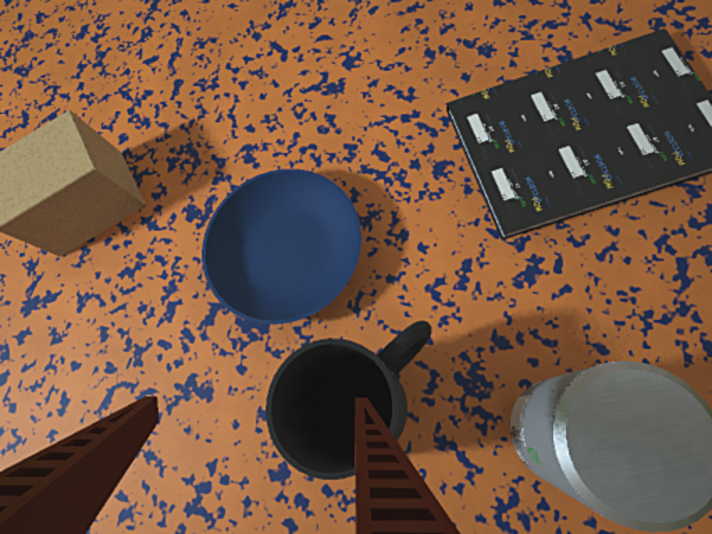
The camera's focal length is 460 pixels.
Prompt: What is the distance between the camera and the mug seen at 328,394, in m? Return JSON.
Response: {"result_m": 0.326}

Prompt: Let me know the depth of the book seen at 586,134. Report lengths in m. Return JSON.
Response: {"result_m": 0.346}

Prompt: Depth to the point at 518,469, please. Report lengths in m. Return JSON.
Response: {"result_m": 0.296}

